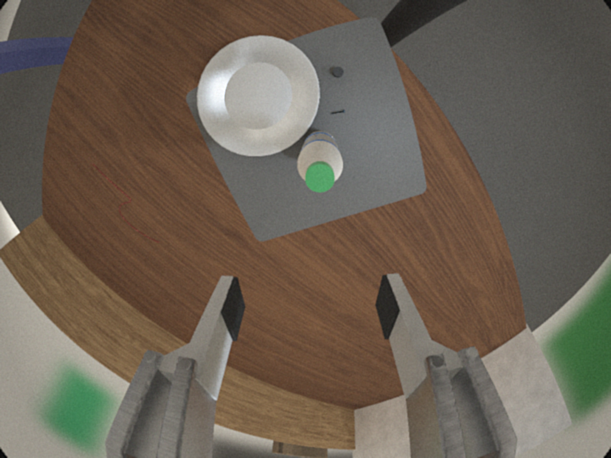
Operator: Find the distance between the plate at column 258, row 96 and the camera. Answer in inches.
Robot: 13.0
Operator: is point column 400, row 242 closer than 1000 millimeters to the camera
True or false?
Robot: true
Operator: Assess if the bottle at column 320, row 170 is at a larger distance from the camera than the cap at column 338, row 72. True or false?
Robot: false
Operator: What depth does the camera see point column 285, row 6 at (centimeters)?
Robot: 25.0
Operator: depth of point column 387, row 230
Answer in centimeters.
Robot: 44.9
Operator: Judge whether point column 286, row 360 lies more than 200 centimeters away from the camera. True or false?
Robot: false
